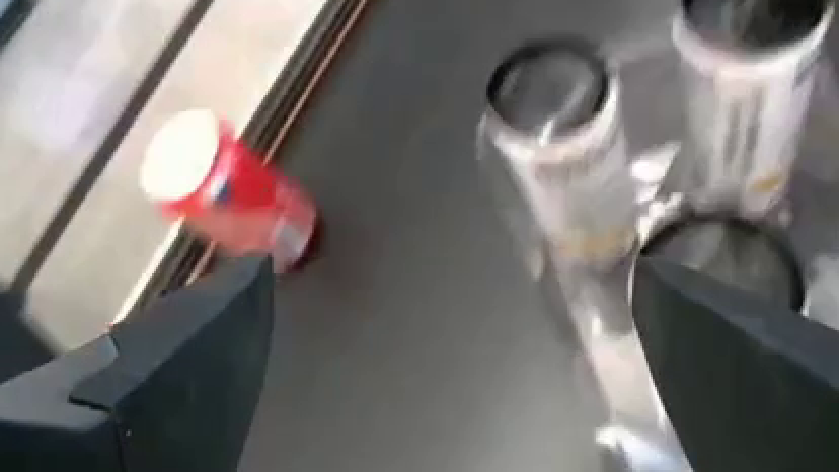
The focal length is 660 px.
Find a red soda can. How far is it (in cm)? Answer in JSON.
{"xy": [211, 185], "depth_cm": 38.5}
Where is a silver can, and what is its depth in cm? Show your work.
Location: (750, 23)
Edge pixels: (683, 68), (808, 101)
Apparent size = sqrt((808 - 683)^2 + (101 - 68)^2) = 129 px
True size ≈ 5.6 cm
Distance = focal length * true size / apparent size = 660 * 5.6 / 129 = 28.7 cm
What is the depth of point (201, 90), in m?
2.016
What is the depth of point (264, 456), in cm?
42.0
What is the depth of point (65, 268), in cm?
179.1
